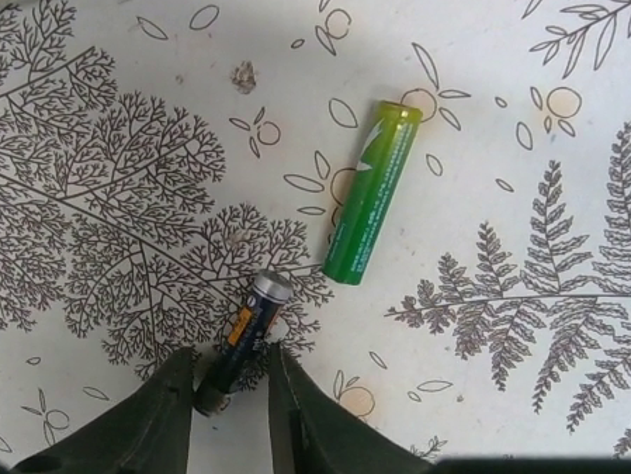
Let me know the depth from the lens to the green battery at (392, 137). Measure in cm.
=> 12.2cm
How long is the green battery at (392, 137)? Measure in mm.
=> 42mm
